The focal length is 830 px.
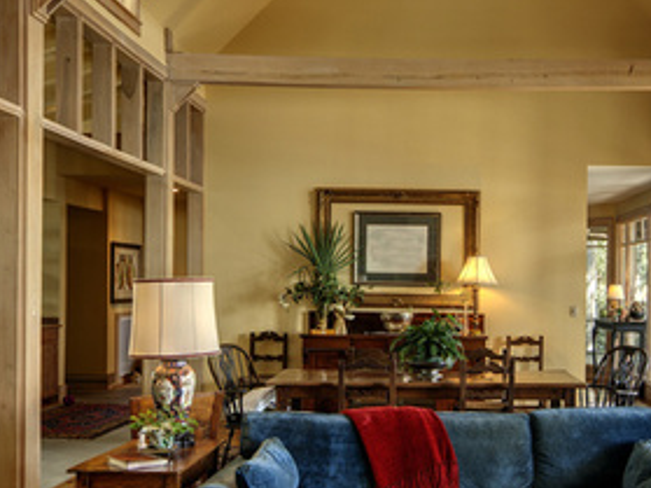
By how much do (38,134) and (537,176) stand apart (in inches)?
224

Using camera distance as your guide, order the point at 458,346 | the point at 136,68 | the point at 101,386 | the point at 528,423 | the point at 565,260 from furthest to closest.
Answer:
the point at 101,386
the point at 565,260
the point at 136,68
the point at 458,346
the point at 528,423

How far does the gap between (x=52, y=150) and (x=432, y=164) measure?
177 inches

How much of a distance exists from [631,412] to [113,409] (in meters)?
6.96

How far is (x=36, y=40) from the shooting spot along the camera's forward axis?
517cm

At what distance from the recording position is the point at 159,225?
25.4 feet

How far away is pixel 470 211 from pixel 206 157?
3013 millimetres

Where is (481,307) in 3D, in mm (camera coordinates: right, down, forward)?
(1785, 714, 9144)

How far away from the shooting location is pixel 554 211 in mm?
9079

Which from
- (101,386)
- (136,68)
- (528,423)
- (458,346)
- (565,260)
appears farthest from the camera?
(101,386)

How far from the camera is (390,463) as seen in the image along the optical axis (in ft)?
12.6

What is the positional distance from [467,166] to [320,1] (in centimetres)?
244

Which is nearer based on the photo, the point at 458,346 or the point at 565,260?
the point at 458,346

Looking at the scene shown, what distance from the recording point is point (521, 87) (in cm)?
761

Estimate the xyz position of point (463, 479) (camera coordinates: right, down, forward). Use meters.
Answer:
(0.66, 1.12, 3.85)

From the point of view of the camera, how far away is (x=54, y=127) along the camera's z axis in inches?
213

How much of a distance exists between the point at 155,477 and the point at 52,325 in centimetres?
738

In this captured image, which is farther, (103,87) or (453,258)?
(453,258)

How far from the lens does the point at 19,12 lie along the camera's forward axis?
5.04 meters

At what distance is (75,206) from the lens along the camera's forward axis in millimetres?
11761

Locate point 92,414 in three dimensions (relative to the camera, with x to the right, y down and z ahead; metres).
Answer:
(-2.48, 1.86, 9.34)

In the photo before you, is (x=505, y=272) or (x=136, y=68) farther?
(x=505, y=272)

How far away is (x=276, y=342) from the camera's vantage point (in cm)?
934
